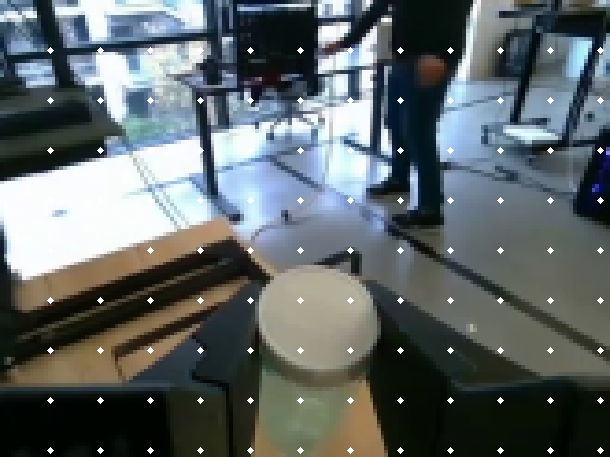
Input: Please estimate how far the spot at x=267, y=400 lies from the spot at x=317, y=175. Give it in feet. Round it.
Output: Around 9 feet.
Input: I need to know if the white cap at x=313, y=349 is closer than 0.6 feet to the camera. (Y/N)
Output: Y.
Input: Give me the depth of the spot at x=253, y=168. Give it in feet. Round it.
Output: About 10 feet.
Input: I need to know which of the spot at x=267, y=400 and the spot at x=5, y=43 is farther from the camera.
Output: My answer is the spot at x=5, y=43.
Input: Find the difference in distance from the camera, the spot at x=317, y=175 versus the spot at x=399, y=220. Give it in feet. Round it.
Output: That's about 2 feet.
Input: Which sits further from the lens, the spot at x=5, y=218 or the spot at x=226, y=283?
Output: the spot at x=5, y=218
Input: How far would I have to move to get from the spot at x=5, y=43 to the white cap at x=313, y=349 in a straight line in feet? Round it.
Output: Approximately 11 feet.
